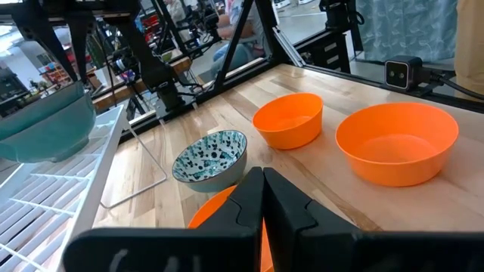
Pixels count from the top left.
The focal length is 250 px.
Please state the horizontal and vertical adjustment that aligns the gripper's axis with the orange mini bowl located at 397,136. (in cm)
19.5 cm to the right, 5.4 cm down.
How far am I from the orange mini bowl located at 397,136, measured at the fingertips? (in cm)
About 29.3 cm.
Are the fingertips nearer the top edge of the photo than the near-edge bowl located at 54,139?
No.
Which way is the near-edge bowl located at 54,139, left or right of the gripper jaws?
Left.
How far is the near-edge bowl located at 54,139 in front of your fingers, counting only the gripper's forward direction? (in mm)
About 145 mm.
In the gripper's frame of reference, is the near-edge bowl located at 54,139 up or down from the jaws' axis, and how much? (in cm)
3.4 cm down.
